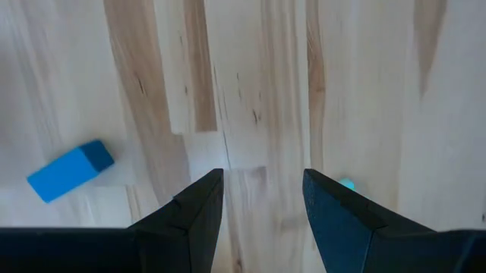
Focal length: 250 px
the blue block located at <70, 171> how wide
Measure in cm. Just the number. 3.0
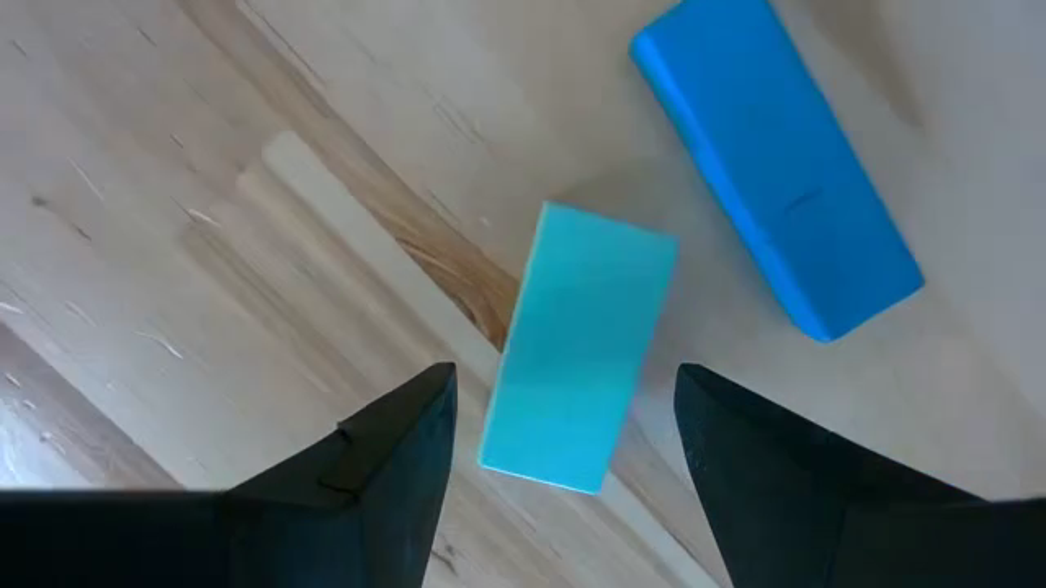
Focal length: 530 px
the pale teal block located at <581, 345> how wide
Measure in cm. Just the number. 2.9
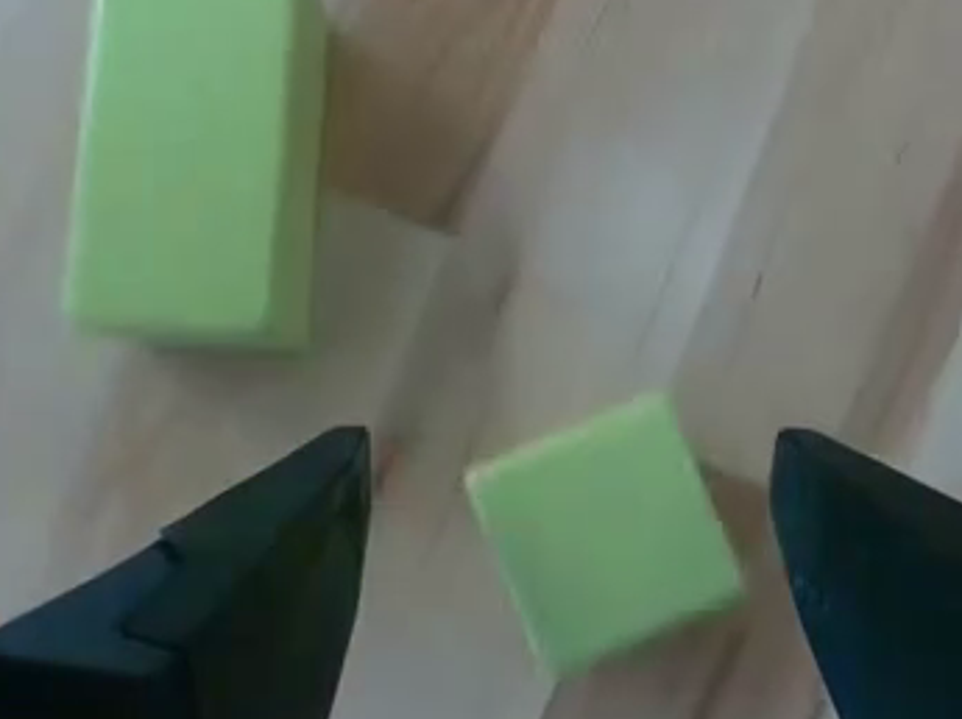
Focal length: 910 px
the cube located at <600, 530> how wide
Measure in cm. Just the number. 2.9
